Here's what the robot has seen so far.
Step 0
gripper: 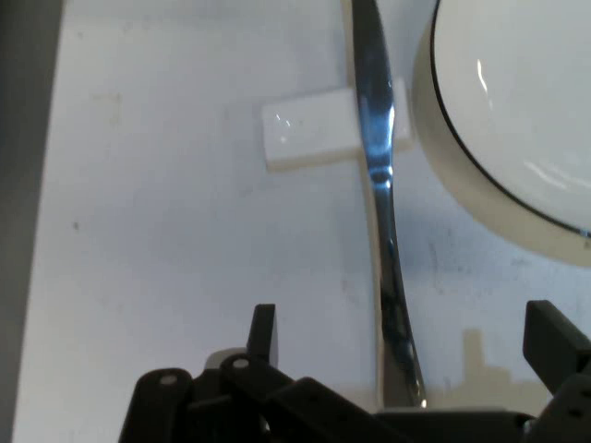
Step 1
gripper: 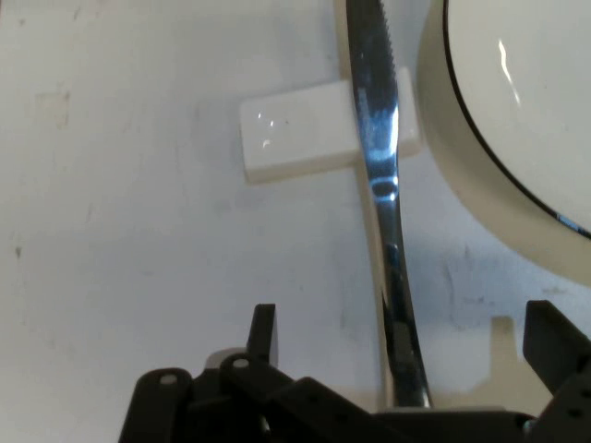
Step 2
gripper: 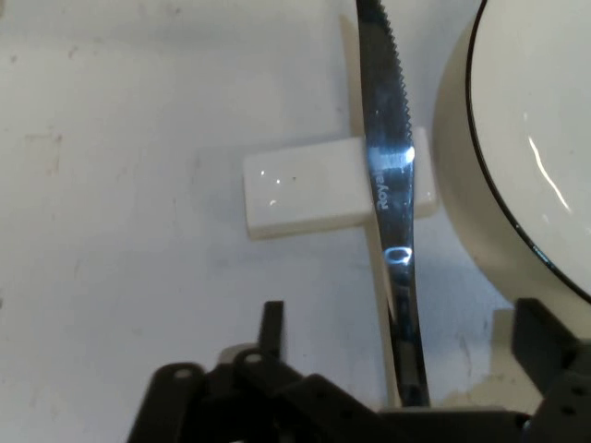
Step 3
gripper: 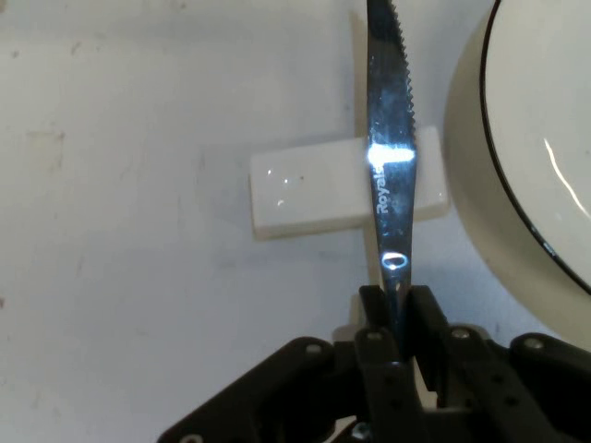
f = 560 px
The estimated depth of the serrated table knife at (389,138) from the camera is 18.3 centimetres.
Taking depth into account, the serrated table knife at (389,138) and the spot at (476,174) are 5.2 centimetres apart.
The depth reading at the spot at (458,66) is 22.6 centimetres.
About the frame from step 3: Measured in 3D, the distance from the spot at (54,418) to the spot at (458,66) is 21.7 centimetres.
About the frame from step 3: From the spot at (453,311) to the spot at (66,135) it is 18.4 centimetres.
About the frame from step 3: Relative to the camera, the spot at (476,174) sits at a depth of 21.6 centimetres.
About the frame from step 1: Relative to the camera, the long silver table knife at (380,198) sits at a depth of 22.8 centimetres.
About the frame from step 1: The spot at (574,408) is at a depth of 10.3 centimetres.
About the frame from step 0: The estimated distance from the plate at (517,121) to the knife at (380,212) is 7.5 centimetres.
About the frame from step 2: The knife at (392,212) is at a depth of 20.9 centimetres.
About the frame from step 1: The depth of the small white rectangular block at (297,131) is 23.1 centimetres.
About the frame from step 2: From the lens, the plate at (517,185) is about 19.6 centimetres away.
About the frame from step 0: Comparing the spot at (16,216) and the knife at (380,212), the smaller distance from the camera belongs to the knife at (380,212).
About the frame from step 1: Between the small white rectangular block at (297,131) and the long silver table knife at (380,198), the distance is 4.4 centimetres.
